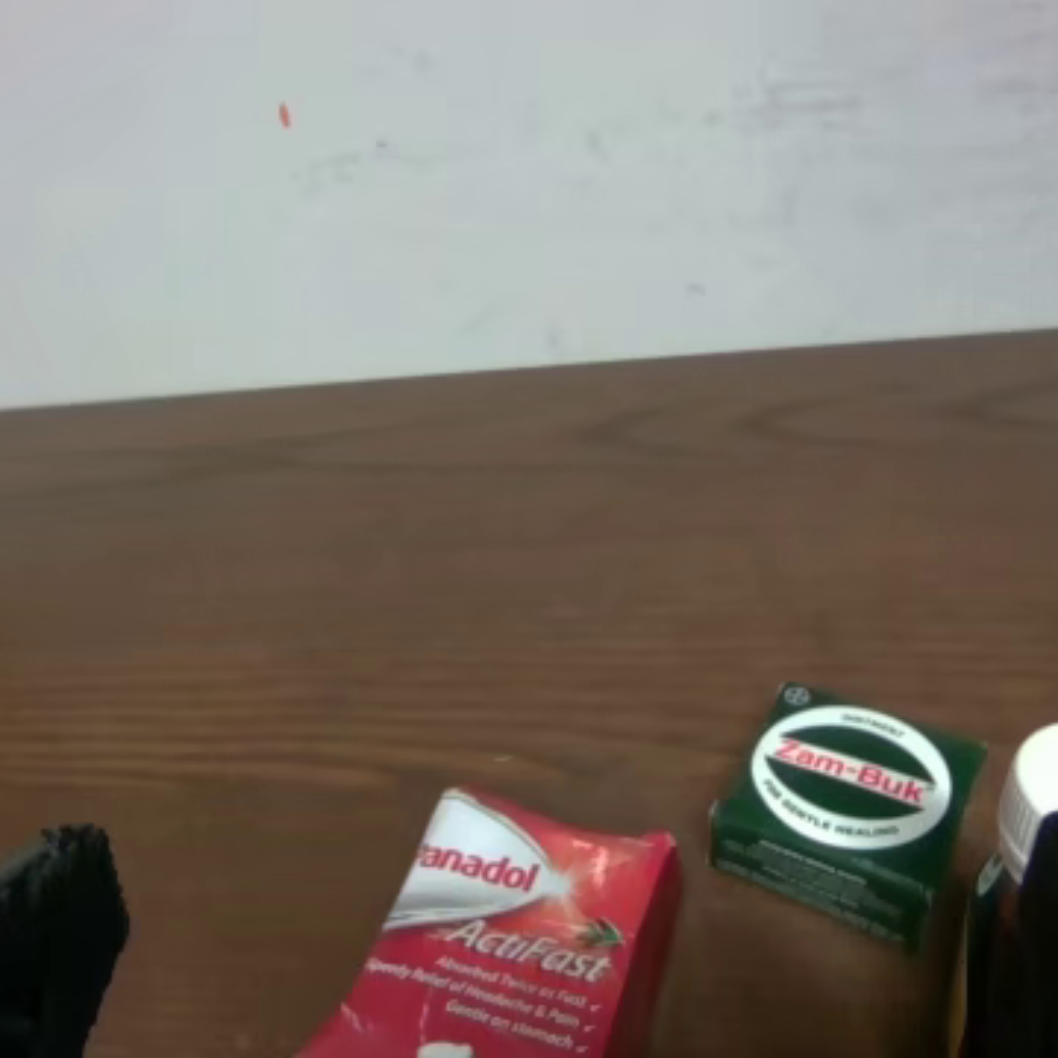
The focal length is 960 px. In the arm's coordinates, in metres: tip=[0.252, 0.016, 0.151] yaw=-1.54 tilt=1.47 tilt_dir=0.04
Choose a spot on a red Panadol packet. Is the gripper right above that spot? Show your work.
Red Panadol packet: pixel (518, 953)
Spot straight below the gripper: below the picture
Offset right in the picture ≈ -0.017 m
Offset up in the picture ≈ 0.078 m
Picture right, in the arm's axes = (cos(yaw), sin(yaw)) = (cos(-1.54), sin(-1.54)) = (0.031, -1.000)
Picture up, in the arm's axes = (-sin(yaw), cos(yaw)) = (1.000, 0.031)
Move = offset right * picture right + offset up * picture up = -0.017 * (0.031, -1.000) + 0.078 * (1.000, 0.031) = (0.077, 0.019) m
Target = tip + move = (0.252, 0.016) + (0.077, 0.019) = (0.329, 0.035) m
Distance to move = sqrt(0.077^2 + 0.019^2) = 0.079 m
Lined up (within 0.02 m)? 0.079 >= 0.02, so no
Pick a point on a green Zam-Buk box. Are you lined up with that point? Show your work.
Green Zam-Buk box: pixel (839, 818)
Spot straight below the gripper: below the picture
Offset right in the picture ≈ 0.072 m
Offset up in the picture ≈ 0.120 m
Picture right, in the arm's axes = (cos(yaw), sin(yaw)) = (cos(-1.54), sin(-1.54)) = (0.031, -1.000)
Picture up, in the arm's axes = (-sin(yaw), cos(yaw)) = (1.000, 0.031)
Move = offset right * picture right + offset up * picture up = 0.072 * (0.031, -1.000) + 0.120 * (1.000, 0.031) = (0.122, -0.068) m
Target = tip + move = (0.252, 0.016) + (0.122, -0.068) = (0.374, -0.052) m
Distance to move = sqrt(0.122^2 + (-0.068)^2) = 0.140 m
Lined up (within 0.02 m)? 0.140 >= 0.02, so no
